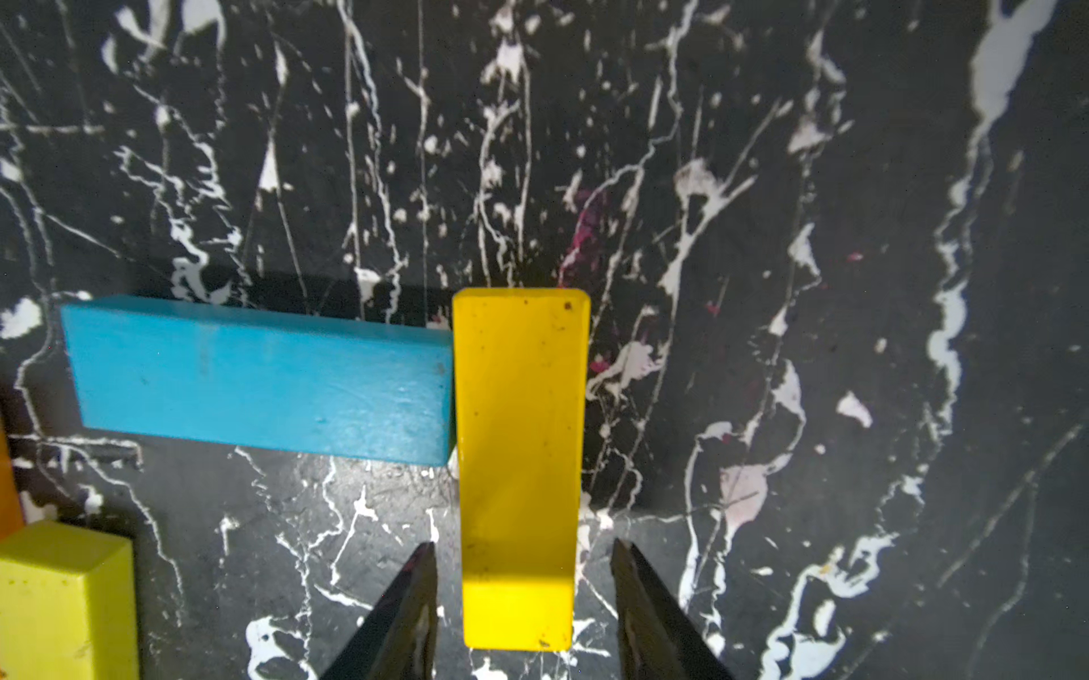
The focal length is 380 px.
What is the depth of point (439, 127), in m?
0.09
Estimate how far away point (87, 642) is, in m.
0.11
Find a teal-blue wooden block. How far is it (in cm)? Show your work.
Position in the image: (179, 369)
Endpoints: (248, 445), (263, 311)
Size in the image = √((263 − 248)² + (445 − 311)²) = 135 px
Physical size ≈ 3.0 cm
Depth = focal length × physical size / size in the image = 380 × 3.0 / 135 = 8.4 cm
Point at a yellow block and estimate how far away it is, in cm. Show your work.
Position in the image: (519, 329)
Endpoints: (459, 469), (580, 469)
Size in the image = 580 − 459 = 121 px
Physical size ≈ 2.8 cm
Depth = focal length × physical size / size in the image = 380 × 2.8 / 121 = 8.8 cm
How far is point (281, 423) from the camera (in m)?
0.09
